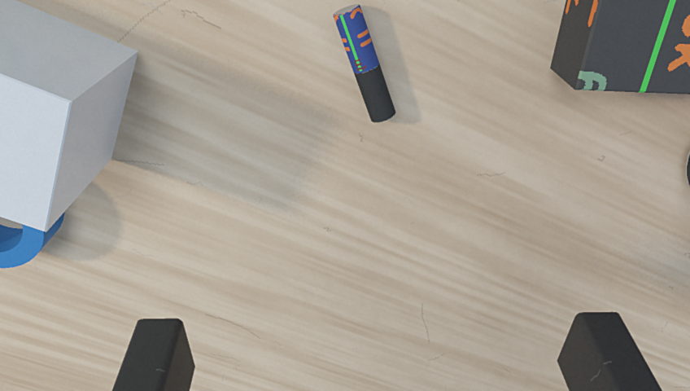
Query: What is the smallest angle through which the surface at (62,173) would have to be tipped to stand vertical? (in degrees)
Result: 0
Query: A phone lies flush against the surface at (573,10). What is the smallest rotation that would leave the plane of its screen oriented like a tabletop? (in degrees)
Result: 90
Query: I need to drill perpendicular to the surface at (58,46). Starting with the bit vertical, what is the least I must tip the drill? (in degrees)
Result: 90
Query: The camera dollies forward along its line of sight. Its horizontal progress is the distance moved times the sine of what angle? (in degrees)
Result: 30
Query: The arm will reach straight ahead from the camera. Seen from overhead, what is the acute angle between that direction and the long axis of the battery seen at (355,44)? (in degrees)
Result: 21
